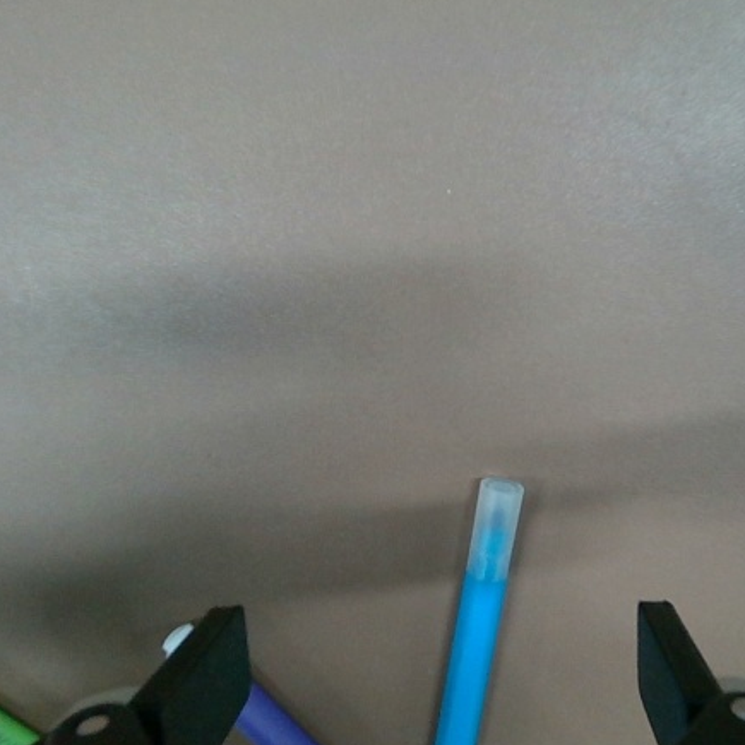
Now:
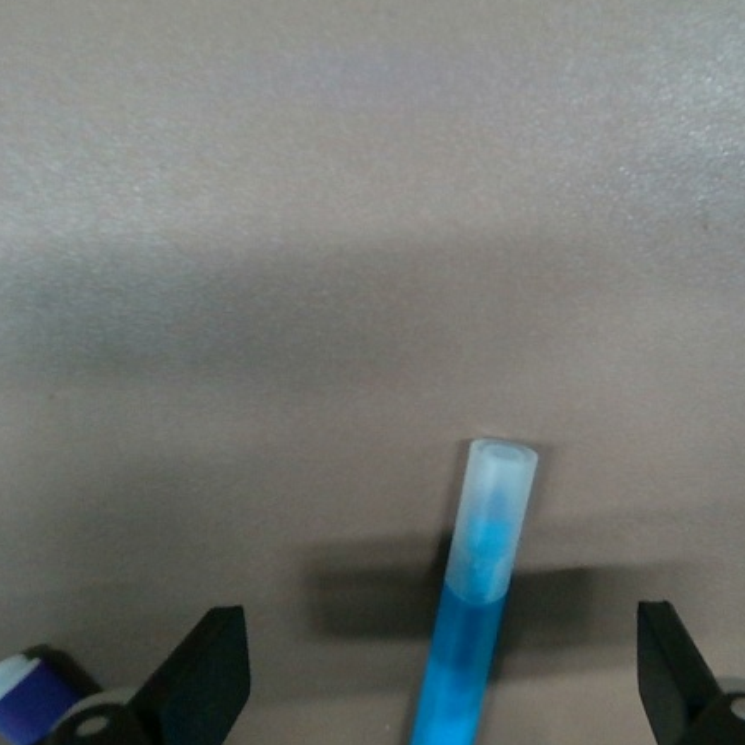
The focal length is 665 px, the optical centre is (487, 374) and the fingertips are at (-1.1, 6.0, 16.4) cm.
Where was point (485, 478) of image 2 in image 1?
[489, 503]
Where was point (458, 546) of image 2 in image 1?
[473, 548]
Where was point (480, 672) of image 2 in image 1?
[491, 630]
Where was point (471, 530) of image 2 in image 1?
[481, 537]
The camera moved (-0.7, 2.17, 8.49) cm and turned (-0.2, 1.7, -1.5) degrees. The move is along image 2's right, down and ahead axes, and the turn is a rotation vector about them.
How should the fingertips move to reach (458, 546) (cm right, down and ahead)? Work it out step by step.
Same point in image 1: (473, 548)
Lens distortion: small
Without the rotation = (473, 548) rotated by (0.2, -1.7, 1.5) degrees = (449, 545)
Parallax in x = 449 - 458 = -9 px, too small to triangulate
Depth ~ 15.5 cm
Right of the camera = (x - centre x) * depth / focal length = (458 - 487) * 15.5 / 665 = -0.7 cm
Down from the camera = (y - centre y) * depth / focal length = (546 - 374) * 15.5 / 665 = 4.0 cm
Offset = (right, down, depth) - fingertips = (-0.7, 4.0, 15.5) - (-1.1, 6.0, 16.4) = (0.4, -2.0, -0.9) cm
Between the fingers? no
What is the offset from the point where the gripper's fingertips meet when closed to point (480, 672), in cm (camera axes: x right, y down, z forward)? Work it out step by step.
Same point in image 1: (491, 630)
Lens distortion: small
Without the rotation = (491, 630) rotated by (0.2, -1.7, 1.5) degrees = (465, 627)
Parallax in y = 627 - 672 = -45 px
Pixels from centre = 627 - 374 = 253 px
Depth = (focal length * move down - pixels from centre * move ahead) / parallax = (665 * 2.17 - 253 * 8.49) / (-45) = (1443.05 - 2147.97) / (-45) = -704.92 / (-45) = 15.7 cm
Right of the camera = (x - centre x) * depth / focal length = (480 - 487) * 15.7 / 665 = -0.2 cm
Down from the camera = (y - centre y) * depth / focal length = (672 - 374) * 15.7 / 665 = 7.0 cm
Offset = (right, down, depth) - fingertips = (-0.2, 7.0, 15.7) - (-1.1, 6.0, 16.4) = (0.9, 1.0, -0.7) cm
Between the fingers? maybe
